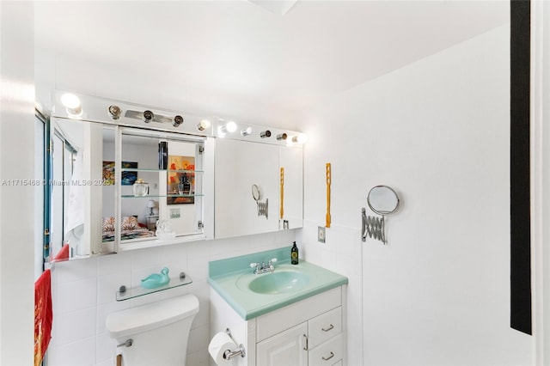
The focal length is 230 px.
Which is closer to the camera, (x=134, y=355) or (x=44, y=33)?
(x=44, y=33)

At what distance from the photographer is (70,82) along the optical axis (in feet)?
4.07

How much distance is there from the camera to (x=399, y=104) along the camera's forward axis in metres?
1.34

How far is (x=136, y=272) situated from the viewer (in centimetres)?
139

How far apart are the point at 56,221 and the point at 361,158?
1764 millimetres

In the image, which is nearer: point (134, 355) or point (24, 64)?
point (24, 64)

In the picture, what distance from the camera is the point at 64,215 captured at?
3.80 feet

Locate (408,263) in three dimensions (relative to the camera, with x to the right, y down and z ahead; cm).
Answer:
(75, 45, 129)

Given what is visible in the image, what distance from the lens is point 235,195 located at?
1.75m

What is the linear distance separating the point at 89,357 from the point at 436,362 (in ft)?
6.04

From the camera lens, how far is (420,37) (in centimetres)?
106

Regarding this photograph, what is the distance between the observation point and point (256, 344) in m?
1.24

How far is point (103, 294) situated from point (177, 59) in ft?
4.51

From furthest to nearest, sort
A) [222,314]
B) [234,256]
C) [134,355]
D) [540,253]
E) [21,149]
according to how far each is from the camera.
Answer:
[234,256]
[222,314]
[134,355]
[21,149]
[540,253]

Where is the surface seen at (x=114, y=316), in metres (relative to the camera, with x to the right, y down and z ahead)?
(-0.90, 0.75, 1.28)

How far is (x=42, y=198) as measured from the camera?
3.70 ft

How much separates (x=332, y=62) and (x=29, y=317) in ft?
4.82

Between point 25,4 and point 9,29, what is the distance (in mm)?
119

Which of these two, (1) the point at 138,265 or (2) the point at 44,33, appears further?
(1) the point at 138,265

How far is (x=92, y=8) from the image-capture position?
89 centimetres

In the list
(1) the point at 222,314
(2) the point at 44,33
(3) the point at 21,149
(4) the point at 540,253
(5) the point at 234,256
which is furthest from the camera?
(5) the point at 234,256

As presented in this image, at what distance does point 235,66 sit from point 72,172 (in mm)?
1030

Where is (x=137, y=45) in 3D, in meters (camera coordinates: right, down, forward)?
(-0.68, -0.68, 1.13)
